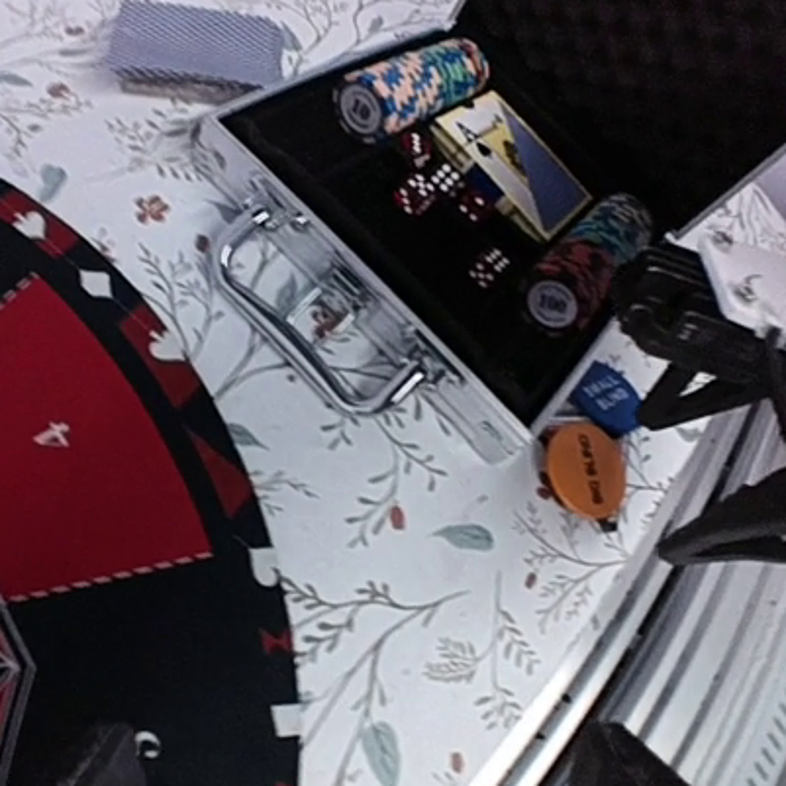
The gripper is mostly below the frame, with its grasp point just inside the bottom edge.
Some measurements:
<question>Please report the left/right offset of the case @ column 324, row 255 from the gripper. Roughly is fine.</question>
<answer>left: 15 millimeters</answer>
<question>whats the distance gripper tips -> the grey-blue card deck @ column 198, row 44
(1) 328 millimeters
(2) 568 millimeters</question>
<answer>1</answer>
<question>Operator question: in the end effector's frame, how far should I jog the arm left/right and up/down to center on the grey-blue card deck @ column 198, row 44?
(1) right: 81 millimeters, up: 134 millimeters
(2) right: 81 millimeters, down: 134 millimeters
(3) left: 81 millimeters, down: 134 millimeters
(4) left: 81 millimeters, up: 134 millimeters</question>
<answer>4</answer>
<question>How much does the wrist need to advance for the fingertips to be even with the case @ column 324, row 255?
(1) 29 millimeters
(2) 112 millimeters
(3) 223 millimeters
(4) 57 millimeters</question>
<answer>3</answer>
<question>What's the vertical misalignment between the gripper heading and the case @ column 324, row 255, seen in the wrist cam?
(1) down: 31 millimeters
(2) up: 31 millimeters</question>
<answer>2</answer>
